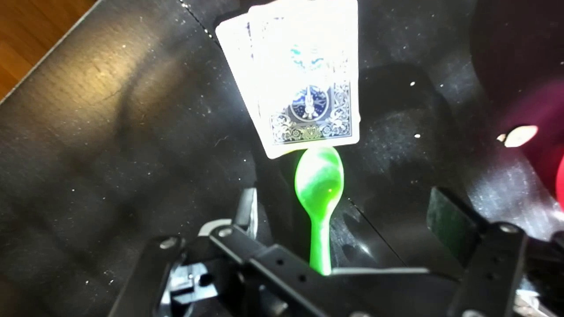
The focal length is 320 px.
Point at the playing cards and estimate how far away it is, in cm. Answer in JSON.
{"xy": [304, 83], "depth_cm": 20.1}
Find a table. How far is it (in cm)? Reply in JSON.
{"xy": [110, 167], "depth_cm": 21.5}
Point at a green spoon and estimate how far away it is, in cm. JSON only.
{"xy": [320, 202], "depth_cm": 21.1}
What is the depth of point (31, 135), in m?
0.206
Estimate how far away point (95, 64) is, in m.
0.194
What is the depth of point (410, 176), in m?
0.229
